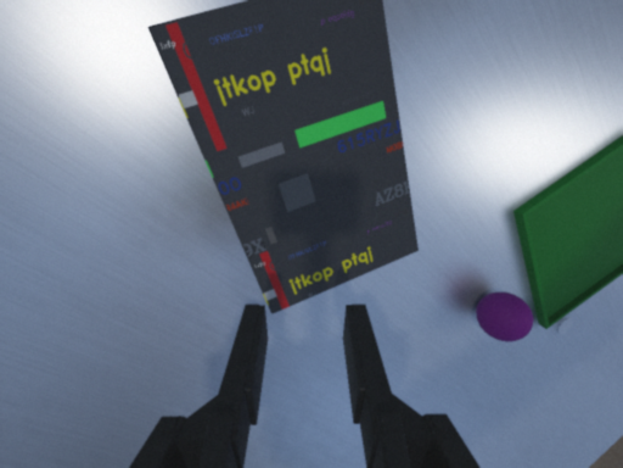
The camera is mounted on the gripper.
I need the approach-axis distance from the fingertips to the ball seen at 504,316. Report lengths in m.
0.096 m
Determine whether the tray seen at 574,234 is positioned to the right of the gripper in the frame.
yes
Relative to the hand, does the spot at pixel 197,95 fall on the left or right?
left
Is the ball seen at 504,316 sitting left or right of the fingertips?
right
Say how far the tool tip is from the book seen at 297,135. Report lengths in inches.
4.5 in
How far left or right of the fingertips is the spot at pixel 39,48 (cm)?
13.3 cm left
